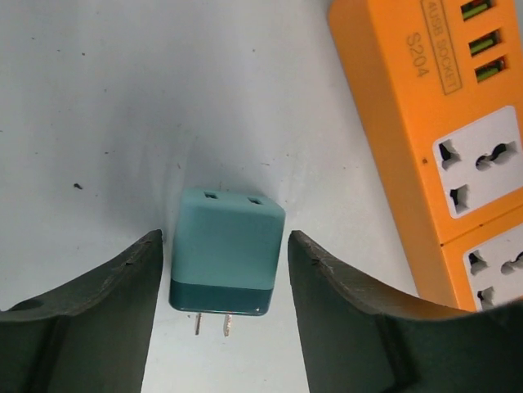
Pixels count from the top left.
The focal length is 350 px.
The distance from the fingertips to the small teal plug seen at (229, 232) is 0.022 m.
